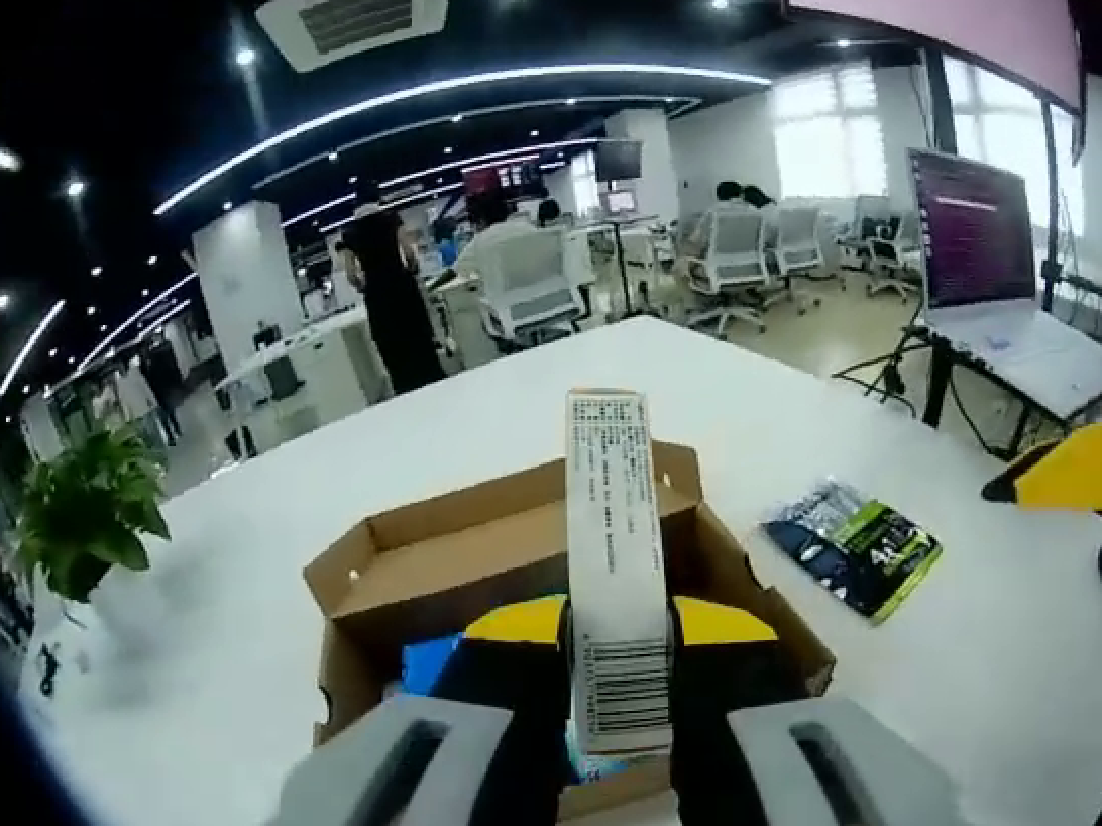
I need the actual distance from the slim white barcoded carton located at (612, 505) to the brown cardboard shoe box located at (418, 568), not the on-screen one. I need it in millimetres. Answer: 264
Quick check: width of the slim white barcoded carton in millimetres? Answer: 27
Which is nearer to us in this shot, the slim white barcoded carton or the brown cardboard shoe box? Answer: slim white barcoded carton
